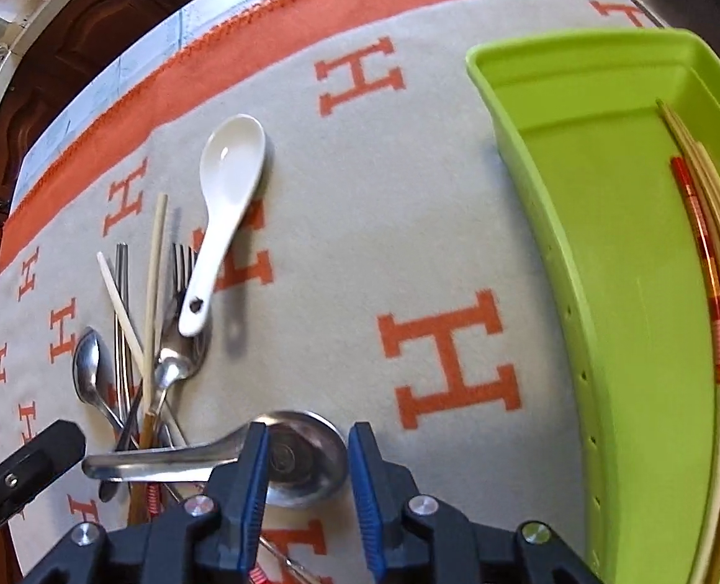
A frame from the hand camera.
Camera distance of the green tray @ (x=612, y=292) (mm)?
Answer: approximately 119 mm
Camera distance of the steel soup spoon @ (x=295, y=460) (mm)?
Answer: approximately 135 mm
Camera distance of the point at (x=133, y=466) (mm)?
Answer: approximately 132 mm
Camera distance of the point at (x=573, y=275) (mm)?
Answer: approximately 84 mm
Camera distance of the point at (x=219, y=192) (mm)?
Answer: approximately 180 mm
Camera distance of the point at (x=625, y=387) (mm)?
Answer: approximately 110 mm
